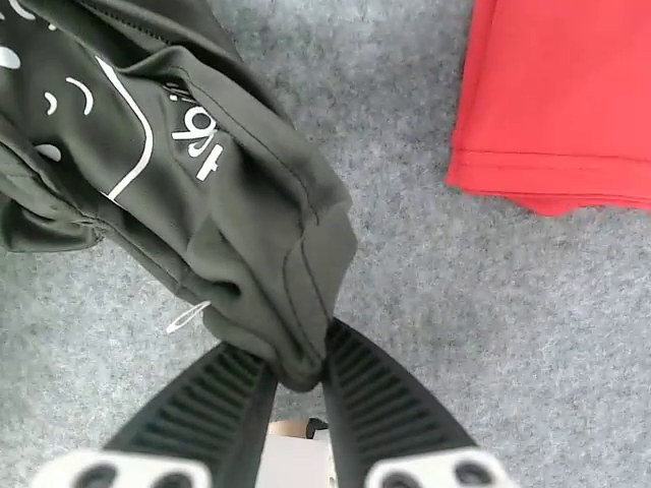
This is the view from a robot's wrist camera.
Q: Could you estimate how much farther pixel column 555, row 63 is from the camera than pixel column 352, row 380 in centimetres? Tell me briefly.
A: 9.9 centimetres.
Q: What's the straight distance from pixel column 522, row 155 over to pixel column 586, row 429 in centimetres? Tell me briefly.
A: Roughly 17.5 centimetres.
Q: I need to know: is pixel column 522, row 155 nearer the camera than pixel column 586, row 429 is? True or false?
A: true
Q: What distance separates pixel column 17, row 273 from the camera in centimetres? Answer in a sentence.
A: It's 24.5 centimetres away.
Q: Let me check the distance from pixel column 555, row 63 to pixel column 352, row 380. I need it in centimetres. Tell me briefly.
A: 17.6 centimetres
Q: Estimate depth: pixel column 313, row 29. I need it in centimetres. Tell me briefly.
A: Looks like 21.7 centimetres.
